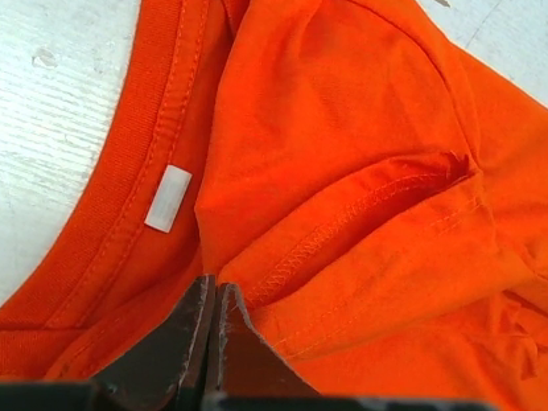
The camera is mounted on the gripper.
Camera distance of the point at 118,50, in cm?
20.0
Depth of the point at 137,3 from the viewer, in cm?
20.4
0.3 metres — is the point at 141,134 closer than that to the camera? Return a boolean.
True
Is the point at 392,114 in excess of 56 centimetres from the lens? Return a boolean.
False
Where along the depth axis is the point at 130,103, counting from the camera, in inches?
7.8
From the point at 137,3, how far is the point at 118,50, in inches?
0.8
